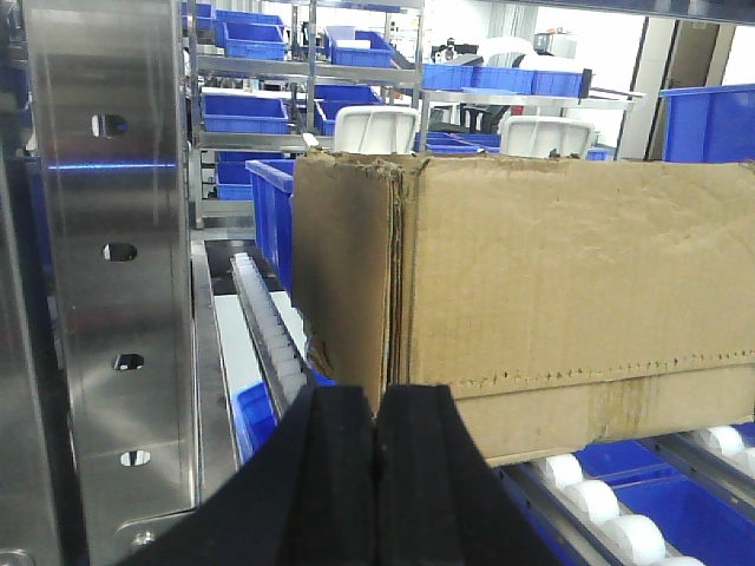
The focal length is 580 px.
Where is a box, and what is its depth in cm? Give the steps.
Pixel: (555, 295)
Endpoints: (520, 458), (526, 159)
Span in the image = sqrt((526 - 520)^2 + (458 - 159)^2) = 299 px
Physical span: about 19.5 cm
Distance = focal length * physical span / span in the image = 580 * 19.5 / 299 = 37.8 cm
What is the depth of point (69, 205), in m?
0.22
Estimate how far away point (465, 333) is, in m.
0.34
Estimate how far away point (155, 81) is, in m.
0.22
